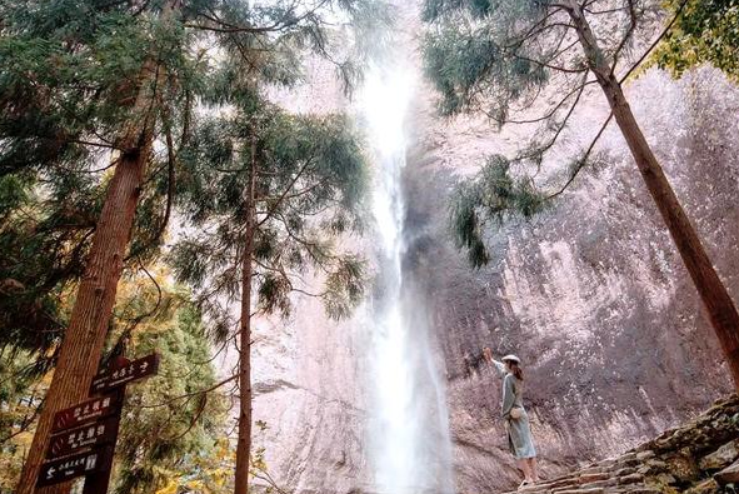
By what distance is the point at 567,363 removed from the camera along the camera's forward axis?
1112 centimetres

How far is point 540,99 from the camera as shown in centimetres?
1601

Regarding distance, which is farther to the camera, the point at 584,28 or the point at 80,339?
the point at 584,28

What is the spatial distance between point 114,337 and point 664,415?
983cm

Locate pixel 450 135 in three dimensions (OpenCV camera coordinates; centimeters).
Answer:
(294, -402, 1765)

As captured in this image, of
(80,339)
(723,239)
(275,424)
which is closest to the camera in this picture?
(80,339)

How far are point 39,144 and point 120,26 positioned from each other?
1.60 m

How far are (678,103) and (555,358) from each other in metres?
6.62

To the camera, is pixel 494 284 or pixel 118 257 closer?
pixel 118 257

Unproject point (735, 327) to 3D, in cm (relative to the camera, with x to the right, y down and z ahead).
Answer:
(317, 69, 417)

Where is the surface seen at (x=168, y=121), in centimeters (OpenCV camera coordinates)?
(-177, -110, 434)

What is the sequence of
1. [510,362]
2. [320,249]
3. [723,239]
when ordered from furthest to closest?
[723,239]
[320,249]
[510,362]

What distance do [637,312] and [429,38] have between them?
7.32m

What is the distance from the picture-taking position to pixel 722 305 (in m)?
4.26

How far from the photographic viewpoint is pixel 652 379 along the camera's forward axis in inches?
383

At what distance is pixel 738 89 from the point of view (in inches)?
398

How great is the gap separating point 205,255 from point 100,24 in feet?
10.5

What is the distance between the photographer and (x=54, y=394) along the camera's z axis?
12.0ft

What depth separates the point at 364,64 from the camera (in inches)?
285

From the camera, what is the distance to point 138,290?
819 centimetres

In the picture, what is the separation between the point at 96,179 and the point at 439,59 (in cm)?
522

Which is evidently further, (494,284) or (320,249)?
(494,284)

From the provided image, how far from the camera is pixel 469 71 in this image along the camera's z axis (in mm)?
7001
